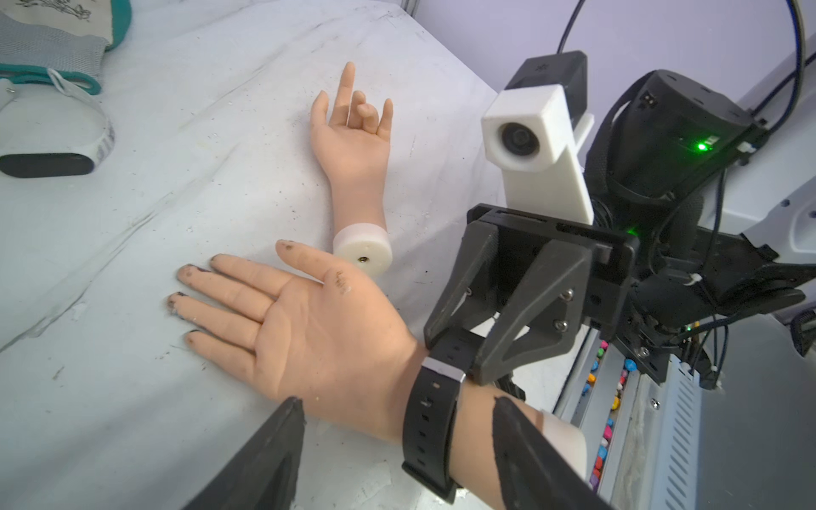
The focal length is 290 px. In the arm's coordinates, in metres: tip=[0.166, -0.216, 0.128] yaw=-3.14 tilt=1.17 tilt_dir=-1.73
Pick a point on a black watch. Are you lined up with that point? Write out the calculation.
Black watch: pixel (449, 362)
Going straight down, the gripper lands at: (338, 451)
Error right in the picture ~ 0.032 m
Error up in the picture ~ 0.026 m
Picture right, in the arm's axes = (cos(yaw), sin(yaw)) = (cos(-3.14), sin(-3.14)) = (-1.000, -0.002)
Picture up, in the arm's axes = (-sin(yaw), cos(yaw)) = (0.002, -1.000)
Move = error right * picture right + error up * picture up = 0.032 * (-1.000, -0.002) + 0.026 * (0.002, -1.000) = (-0.032, -0.026) m
Target = tip + move = (0.166, -0.216) + (-0.032, -0.026) = (0.134, -0.242) m
Distance to move = sqrt((-0.032)**2 + (-0.026)**2) = 0.041 m
Lined up (within 0.02 m)? 0.041 >= 0.02, so no
